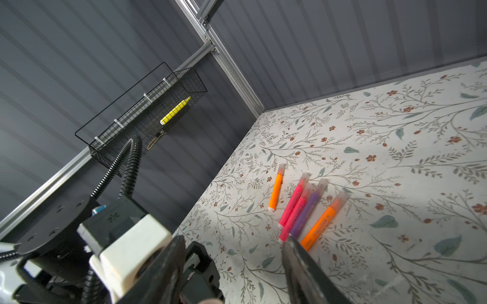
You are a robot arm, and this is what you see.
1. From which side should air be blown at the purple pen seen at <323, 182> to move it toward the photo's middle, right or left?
right
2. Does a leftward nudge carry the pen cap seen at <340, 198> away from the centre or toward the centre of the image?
toward the centre
